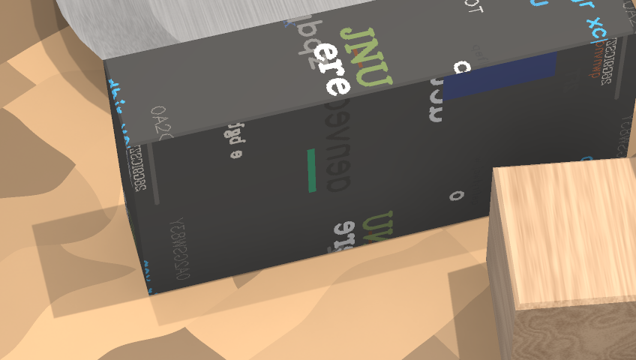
Q: dist point (x=244, y=88) to the box near (x=357, y=124), in centimeters? Number only.
A: 4.0
Q: I want to know how far point (x=0, y=188) is from the camera. Report lengths in centimeters. Number only.
A: 79.3
Q: Find the distance between point (x=244, y=88) and the camera. Report lengths in centimeters. Number only.
A: 70.7
Q: point (x=152, y=55) further than 110 centimeters from cam
Write 1 for yes and 0 for no.
A: 0
